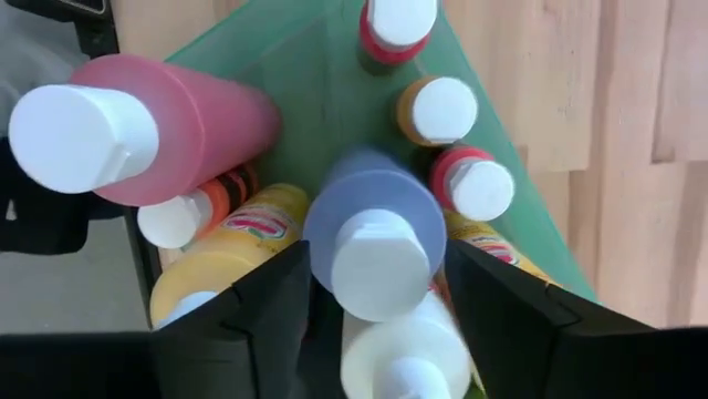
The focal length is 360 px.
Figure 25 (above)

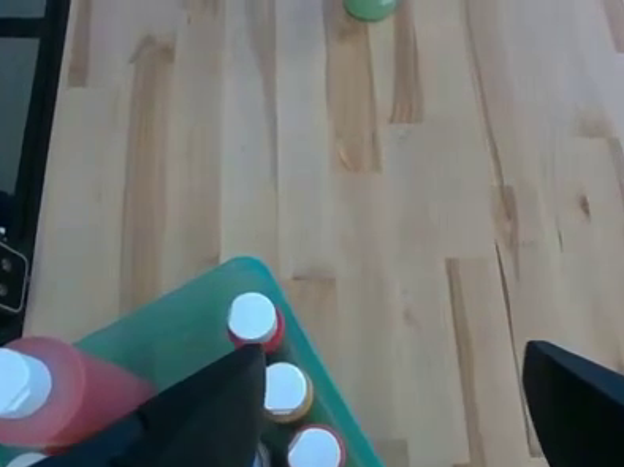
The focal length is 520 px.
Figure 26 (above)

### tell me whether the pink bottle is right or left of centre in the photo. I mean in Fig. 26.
left

